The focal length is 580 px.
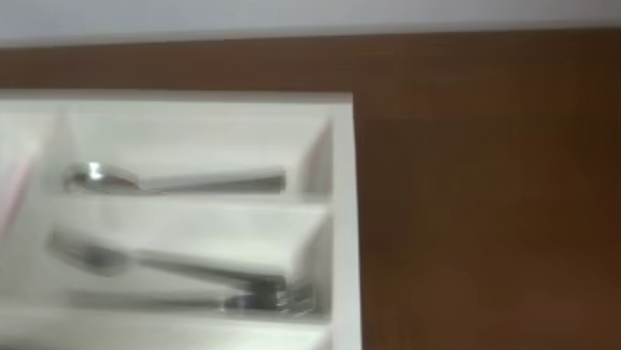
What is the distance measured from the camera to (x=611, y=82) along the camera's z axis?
2.052ft

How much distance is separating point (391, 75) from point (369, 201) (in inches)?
7.08

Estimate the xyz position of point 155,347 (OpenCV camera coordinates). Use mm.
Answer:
(-105, 116, 377)

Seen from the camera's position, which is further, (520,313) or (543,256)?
(543,256)

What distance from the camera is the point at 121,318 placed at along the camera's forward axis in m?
0.364

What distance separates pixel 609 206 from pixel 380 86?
231mm

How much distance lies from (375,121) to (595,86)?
22.6 cm

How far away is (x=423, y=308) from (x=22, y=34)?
1.833ft

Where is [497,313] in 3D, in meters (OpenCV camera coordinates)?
(0.131, 0.099, 0.437)

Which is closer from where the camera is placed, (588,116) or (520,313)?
(520,313)

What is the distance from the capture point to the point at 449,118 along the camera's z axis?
58.2 centimetres

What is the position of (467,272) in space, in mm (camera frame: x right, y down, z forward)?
(116, 74, 460)

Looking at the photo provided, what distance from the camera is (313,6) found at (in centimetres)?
66.6

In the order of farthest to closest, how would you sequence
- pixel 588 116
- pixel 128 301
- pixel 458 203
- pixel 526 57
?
pixel 526 57 > pixel 588 116 > pixel 458 203 > pixel 128 301

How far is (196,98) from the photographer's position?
20.08 inches

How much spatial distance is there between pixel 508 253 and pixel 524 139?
0.449 feet

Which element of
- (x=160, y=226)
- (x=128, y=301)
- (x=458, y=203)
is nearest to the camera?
(x=128, y=301)

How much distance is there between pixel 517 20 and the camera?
695 millimetres

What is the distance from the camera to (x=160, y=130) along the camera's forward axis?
1.687 feet

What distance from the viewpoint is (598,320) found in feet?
1.434

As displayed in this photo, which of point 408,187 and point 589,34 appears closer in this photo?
point 408,187

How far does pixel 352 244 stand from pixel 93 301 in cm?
20.0

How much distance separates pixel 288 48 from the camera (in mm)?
659
